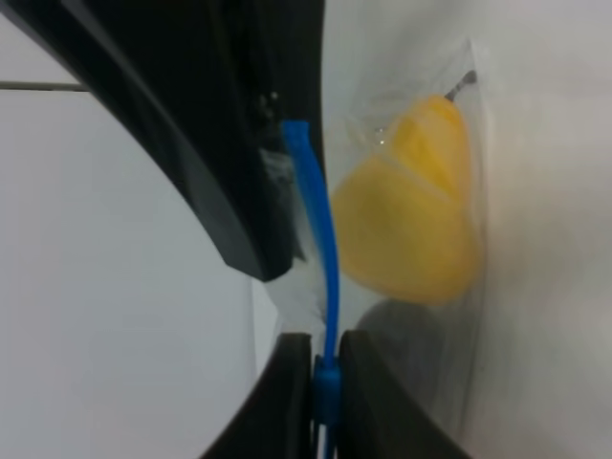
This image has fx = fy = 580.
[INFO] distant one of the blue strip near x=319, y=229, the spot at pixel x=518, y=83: The spot at pixel x=518, y=83.
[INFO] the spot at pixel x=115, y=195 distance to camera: 18.4 inches.
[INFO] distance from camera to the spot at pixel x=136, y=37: 3.7 inches.
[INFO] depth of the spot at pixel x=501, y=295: 11.0 inches.
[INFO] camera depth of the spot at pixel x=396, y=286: 10.9 inches.
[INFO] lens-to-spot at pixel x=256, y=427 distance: 3.4 inches.
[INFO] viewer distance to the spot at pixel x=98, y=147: 18.4 inches.
